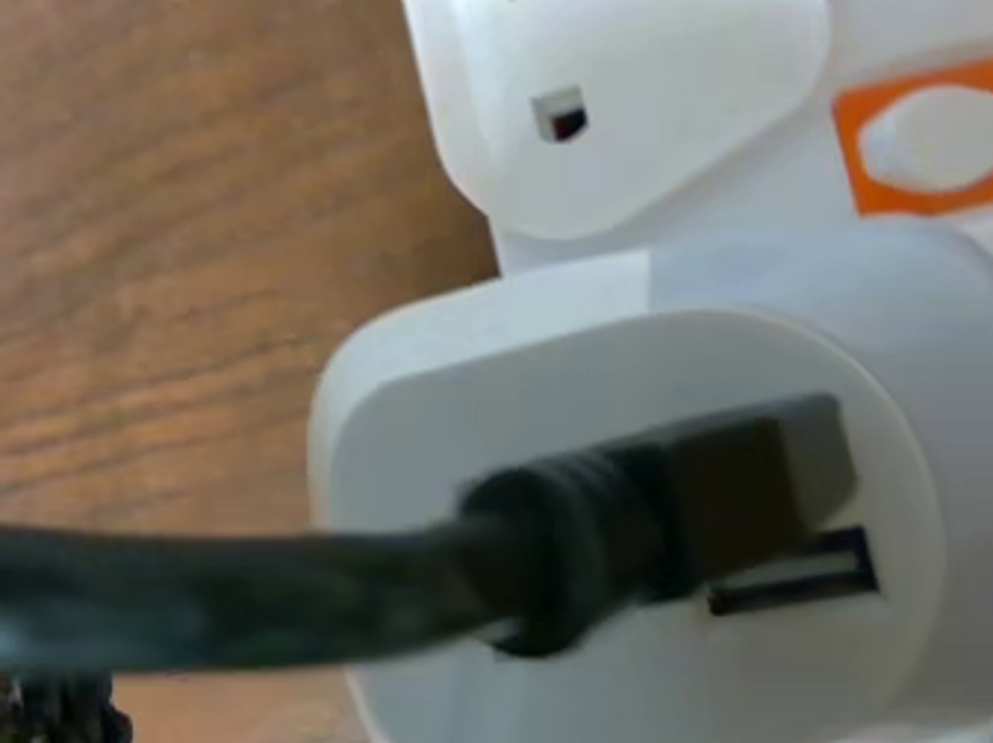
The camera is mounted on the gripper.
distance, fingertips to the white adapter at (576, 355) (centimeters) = 3.7
